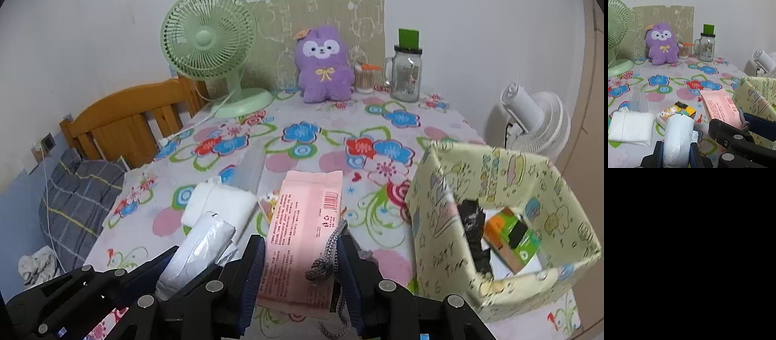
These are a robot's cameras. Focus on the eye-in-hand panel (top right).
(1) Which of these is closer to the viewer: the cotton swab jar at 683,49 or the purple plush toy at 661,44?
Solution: the purple plush toy
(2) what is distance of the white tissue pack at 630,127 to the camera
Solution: 21.9 cm
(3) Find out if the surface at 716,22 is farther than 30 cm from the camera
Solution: yep
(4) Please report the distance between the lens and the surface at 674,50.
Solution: 58.6 cm
